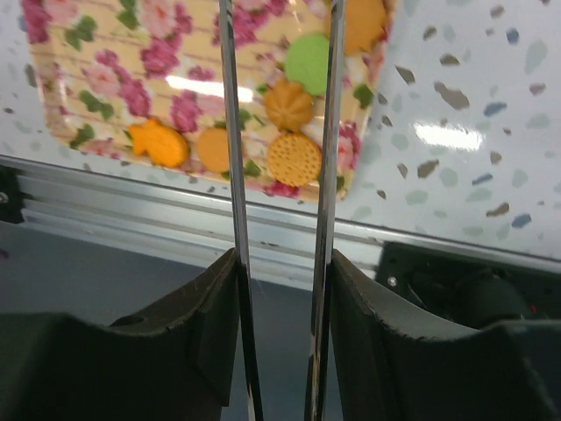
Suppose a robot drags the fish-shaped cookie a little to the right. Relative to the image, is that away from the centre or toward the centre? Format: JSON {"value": "toward the centre"}
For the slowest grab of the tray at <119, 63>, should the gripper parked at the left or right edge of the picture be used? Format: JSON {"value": "right"}
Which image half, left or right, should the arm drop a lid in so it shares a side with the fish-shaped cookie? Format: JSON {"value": "left"}
